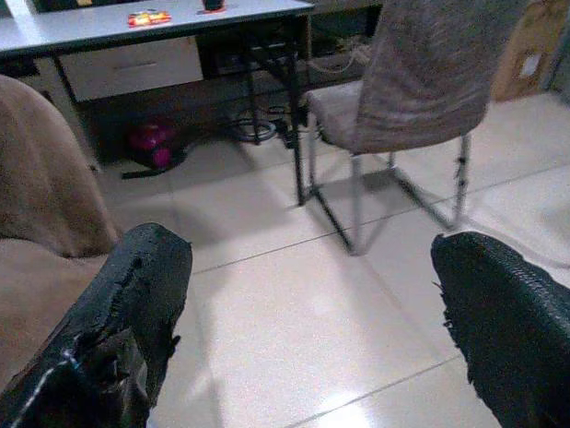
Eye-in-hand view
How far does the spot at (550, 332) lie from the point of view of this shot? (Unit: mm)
64
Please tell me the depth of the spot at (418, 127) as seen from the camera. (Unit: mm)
949
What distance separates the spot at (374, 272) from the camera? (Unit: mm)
1161
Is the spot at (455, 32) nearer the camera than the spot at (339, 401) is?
Yep.
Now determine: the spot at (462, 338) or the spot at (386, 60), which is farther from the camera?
spot at (386, 60)
